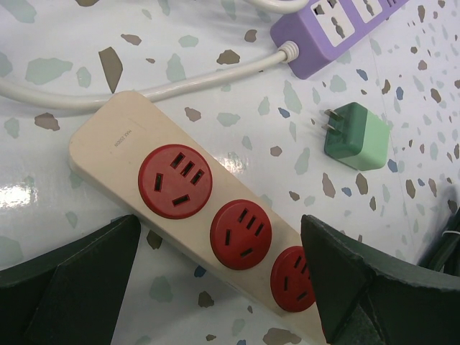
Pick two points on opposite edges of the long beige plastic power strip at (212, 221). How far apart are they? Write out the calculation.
Actual span ≈ 4.6 cm
Endpoints: (188, 254), (241, 183)
Span in pixels = √((241 - 188)² + (254 - 183)²) = 89 px
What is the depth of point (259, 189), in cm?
19.2
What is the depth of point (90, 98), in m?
0.149
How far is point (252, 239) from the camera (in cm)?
14.9
